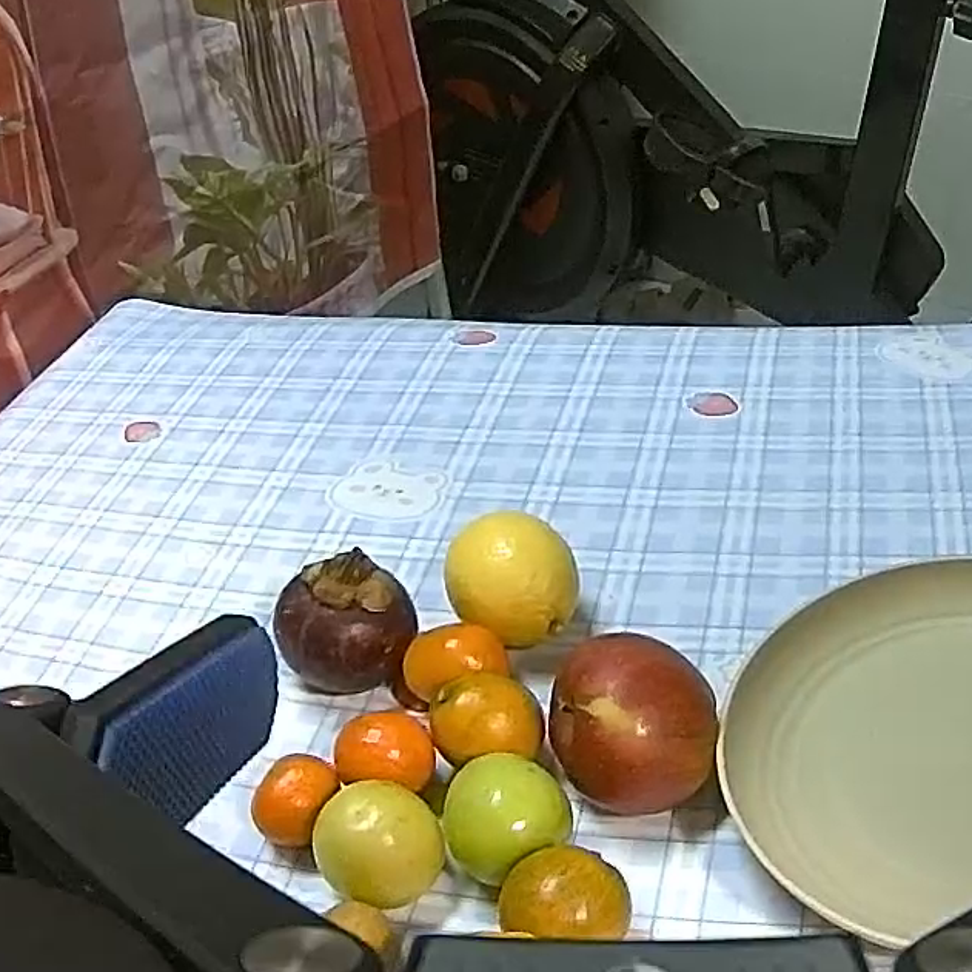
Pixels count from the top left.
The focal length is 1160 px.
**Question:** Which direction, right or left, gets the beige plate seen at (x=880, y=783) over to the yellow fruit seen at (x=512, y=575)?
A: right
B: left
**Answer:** B

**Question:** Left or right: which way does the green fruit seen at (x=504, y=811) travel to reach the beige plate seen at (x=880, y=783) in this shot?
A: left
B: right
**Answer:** B

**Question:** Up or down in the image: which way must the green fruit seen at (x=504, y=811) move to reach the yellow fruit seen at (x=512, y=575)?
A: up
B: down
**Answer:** A

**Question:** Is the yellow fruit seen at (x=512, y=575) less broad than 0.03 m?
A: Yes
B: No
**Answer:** B

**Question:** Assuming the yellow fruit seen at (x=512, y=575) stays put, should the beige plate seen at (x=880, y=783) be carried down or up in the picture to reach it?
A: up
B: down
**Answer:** A

